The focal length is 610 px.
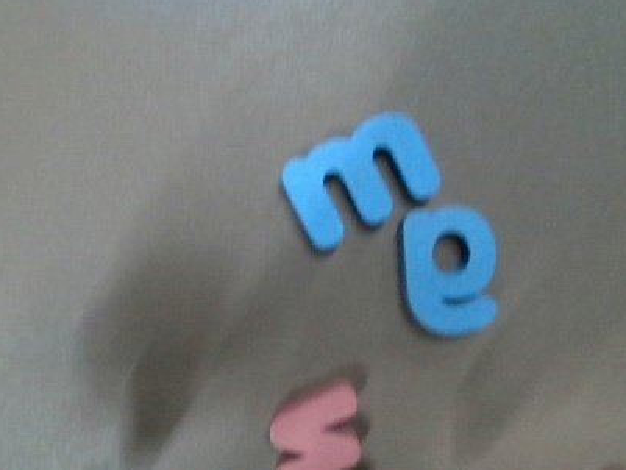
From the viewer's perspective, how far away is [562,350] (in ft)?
0.559

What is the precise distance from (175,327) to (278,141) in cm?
5.8

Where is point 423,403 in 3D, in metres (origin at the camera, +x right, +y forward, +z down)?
(0.032, 0.170, 0.048)

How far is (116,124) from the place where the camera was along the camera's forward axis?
16.0 centimetres

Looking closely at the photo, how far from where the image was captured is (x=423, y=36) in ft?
0.528

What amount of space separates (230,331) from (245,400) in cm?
2.0

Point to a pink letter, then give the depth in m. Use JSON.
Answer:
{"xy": [322, 444], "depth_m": 0.164}

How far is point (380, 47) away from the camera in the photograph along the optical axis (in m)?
0.161

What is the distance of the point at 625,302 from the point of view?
17.0 centimetres

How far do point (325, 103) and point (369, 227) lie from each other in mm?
35

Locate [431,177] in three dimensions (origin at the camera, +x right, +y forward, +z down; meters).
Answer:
(0.030, 0.158, -0.015)

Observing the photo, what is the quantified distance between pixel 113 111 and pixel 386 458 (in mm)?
123

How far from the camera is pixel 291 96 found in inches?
6.35

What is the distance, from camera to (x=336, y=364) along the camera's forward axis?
0.168m

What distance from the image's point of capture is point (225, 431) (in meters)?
0.169
